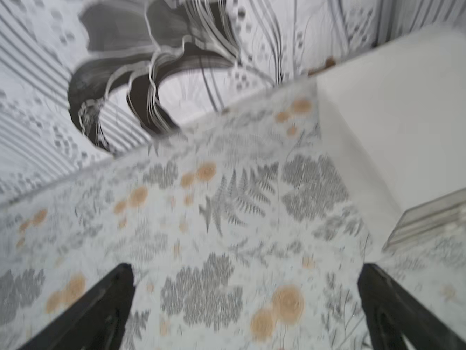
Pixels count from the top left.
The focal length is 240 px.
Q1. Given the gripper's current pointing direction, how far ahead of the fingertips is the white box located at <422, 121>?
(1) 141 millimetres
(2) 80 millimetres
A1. 1

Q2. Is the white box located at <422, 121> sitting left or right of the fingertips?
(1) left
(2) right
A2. 2

